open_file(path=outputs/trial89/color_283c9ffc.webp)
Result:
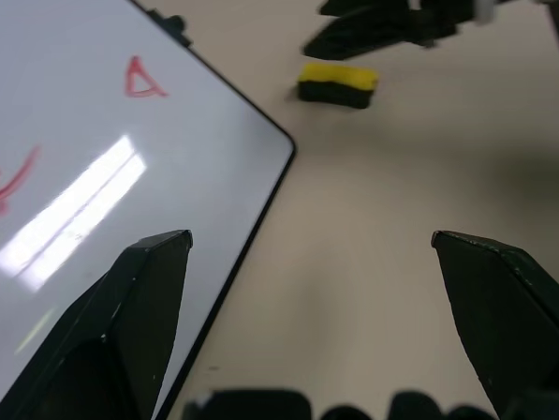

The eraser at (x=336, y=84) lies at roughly 309 mm from the camera.
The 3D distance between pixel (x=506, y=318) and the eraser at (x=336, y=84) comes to 270 mm.
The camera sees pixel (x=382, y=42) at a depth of 226 mm.
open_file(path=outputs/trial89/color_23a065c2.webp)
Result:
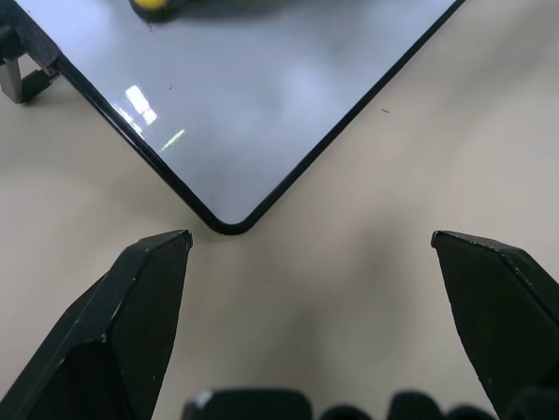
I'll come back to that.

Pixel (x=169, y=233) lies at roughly 99 mm from the camera.
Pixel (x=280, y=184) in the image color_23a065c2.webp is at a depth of 144 mm.
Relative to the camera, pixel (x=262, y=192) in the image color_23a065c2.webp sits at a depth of 141 mm.
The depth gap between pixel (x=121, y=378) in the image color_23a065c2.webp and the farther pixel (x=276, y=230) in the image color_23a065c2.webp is 84 mm.
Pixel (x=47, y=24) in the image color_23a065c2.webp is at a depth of 132 mm.
